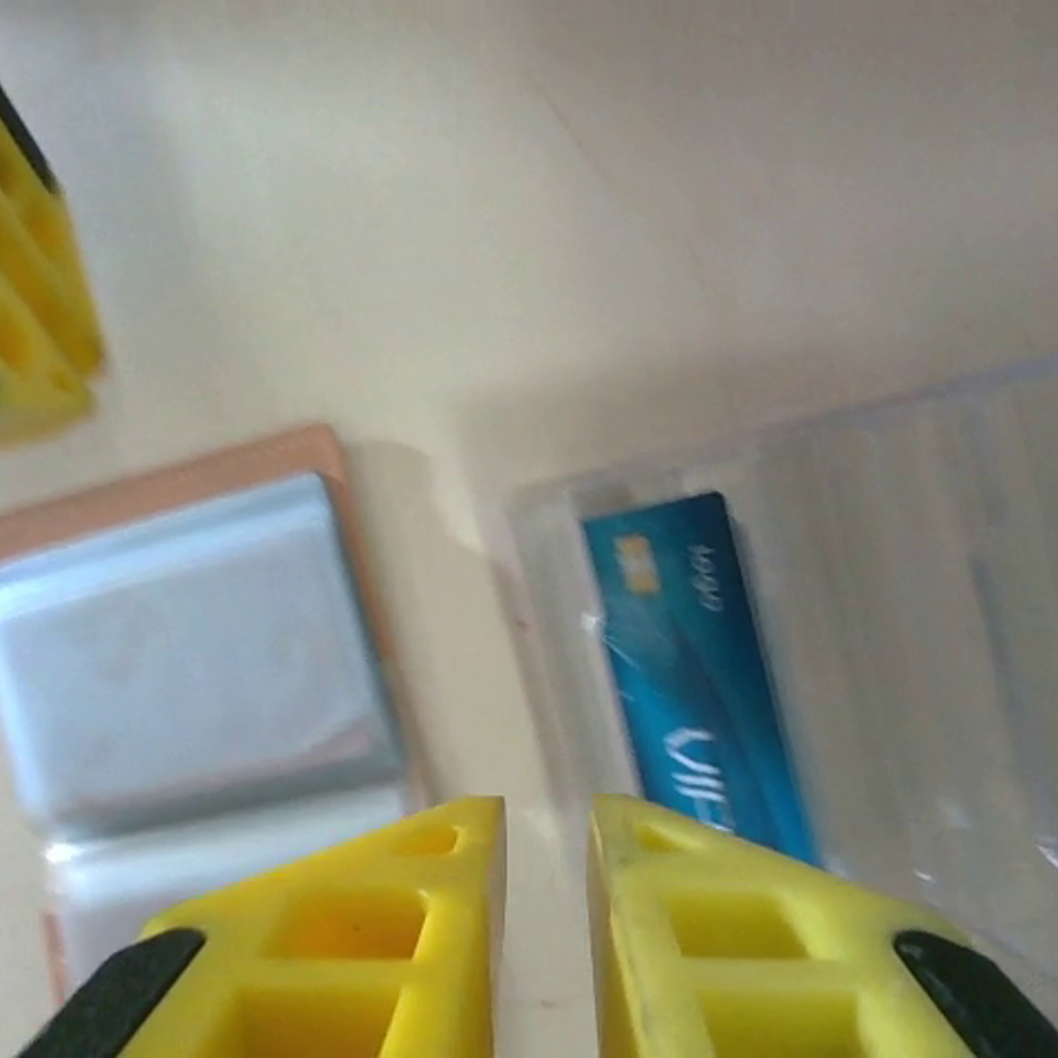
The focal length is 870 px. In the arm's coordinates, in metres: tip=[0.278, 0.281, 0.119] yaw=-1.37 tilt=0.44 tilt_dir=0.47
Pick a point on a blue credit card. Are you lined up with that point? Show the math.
Blue credit card: at (695, 684)
Where the gripper would land: (595, 676)
Offset right in the picture ≈ 0.019 m
Offset up in the picture ≈ 0.002 m
Picture right, in the arm's axes = (cos(yaw), sin(yaw)) = (cos(-1.37), sin(-1.37)) = (0.199, -0.980)
Picture up, in the arm's axes = (-sin(yaw), cos(yaw)) = (0.980, 0.199)
Move = offset right · picture right + offset up · picture up = 0.019 · (0.199, -0.980) + 0.002 · (0.980, 0.199) = (0.006, -0.018) m
Goal = tip + move = (0.278, 0.281) + (0.006, -0.018) = (0.284, 0.263) m
Distance to move = √(0.006² + (-0.018)²) = 0.019 m
Lined up (within 0.02 m)? 0.019 < 0.02, so yes
